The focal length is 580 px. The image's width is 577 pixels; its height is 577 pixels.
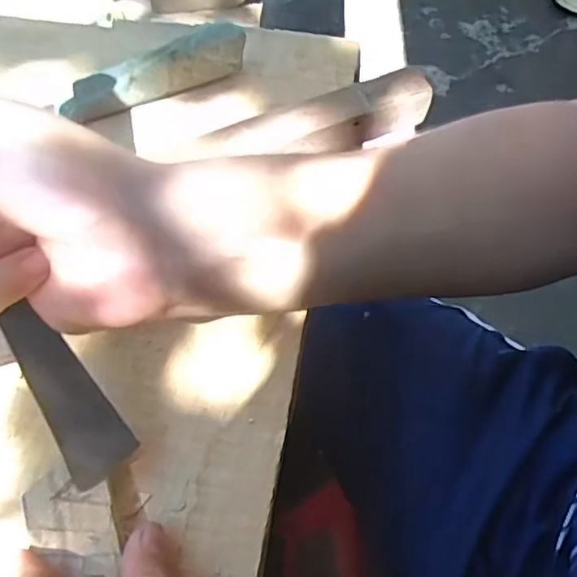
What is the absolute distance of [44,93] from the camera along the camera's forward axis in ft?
1.144

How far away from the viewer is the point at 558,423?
1.407ft

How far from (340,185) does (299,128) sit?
95mm

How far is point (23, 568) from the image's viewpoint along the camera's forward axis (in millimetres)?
188

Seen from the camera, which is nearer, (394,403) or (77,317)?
(77,317)

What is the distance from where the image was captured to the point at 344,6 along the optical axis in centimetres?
170.9

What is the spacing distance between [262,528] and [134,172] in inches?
5.70

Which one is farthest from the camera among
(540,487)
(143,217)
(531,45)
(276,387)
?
(531,45)

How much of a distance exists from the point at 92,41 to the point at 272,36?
4.65 inches

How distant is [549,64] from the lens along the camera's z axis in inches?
62.46

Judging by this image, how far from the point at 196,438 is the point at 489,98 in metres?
1.502

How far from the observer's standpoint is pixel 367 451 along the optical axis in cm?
46.0

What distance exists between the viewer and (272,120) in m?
0.313

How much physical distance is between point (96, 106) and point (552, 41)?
1.669 metres

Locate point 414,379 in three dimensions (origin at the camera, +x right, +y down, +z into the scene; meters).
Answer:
(0.102, 0.074, 0.468)

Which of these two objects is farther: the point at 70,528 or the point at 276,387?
the point at 276,387

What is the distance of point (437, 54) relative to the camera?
5.200ft

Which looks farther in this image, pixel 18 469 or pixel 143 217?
pixel 18 469

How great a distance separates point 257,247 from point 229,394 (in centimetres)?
7.8

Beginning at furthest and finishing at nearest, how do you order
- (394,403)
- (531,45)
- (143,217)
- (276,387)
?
(531,45) > (394,403) > (276,387) > (143,217)

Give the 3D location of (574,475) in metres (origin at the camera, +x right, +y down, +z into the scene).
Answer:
(0.203, 0.133, 0.407)

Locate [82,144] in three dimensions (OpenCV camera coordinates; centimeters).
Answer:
(-6.5, -4.6, 18.2)

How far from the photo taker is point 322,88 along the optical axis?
0.365 meters
